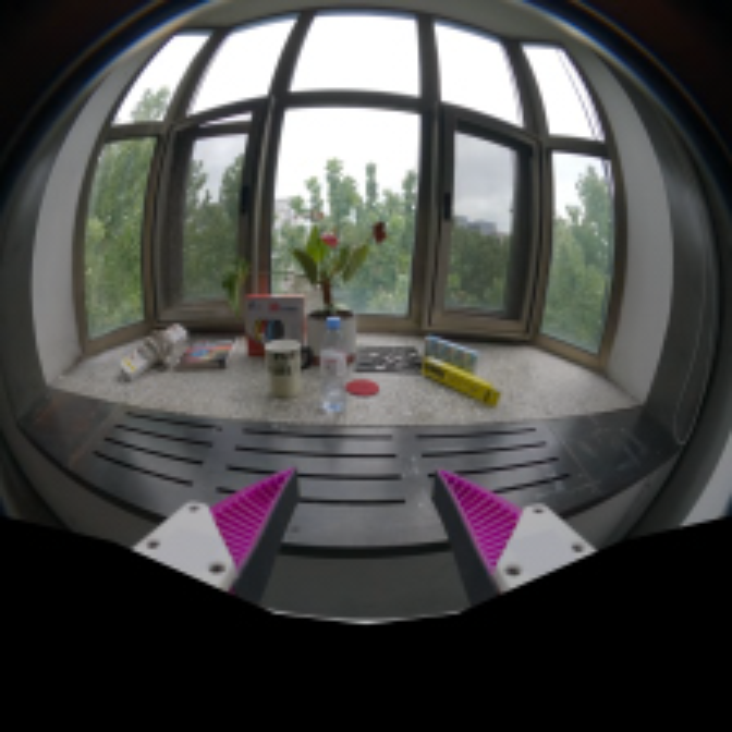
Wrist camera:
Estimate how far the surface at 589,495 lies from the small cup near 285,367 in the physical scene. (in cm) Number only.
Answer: 74.9
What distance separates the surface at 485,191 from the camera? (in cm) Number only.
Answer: 106.0
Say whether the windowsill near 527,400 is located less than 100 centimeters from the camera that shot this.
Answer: yep
